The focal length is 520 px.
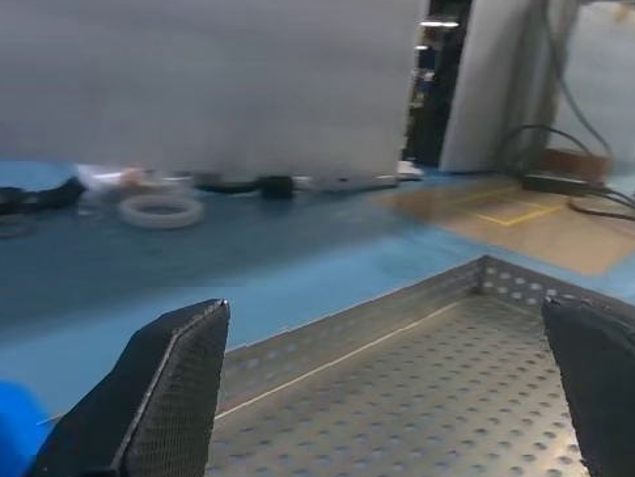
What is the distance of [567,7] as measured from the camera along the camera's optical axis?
1053 millimetres

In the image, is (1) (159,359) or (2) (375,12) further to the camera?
(2) (375,12)

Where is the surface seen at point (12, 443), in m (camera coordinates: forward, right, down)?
(0.210, -0.126, 0.085)

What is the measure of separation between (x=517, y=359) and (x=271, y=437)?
20.6 centimetres

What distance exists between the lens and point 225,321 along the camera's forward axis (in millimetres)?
107

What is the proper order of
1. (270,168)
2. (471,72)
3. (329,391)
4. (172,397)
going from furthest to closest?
(471,72)
(270,168)
(329,391)
(172,397)

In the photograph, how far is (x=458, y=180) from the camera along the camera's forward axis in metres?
1.010

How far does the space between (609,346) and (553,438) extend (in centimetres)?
26.5

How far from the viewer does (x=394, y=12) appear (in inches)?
31.97

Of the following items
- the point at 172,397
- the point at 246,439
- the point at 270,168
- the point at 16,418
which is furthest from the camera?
the point at 270,168

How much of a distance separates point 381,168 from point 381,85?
0.446 feet

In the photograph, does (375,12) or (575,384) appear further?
(375,12)

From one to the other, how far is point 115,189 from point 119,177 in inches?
0.67

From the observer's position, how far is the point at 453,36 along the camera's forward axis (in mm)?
1032

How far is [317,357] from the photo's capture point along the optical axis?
1.167 feet

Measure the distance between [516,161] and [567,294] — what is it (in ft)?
2.370

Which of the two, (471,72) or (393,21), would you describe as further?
(471,72)

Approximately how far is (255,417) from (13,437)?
133 mm

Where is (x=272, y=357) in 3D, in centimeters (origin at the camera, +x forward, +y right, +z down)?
(33.1, -2.8, 7.6)

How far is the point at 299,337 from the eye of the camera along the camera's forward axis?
34.5cm

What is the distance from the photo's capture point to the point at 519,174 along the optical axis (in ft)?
3.359

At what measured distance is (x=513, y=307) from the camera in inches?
18.77

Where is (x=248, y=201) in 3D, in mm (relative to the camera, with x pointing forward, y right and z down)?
(746, -98, -54)
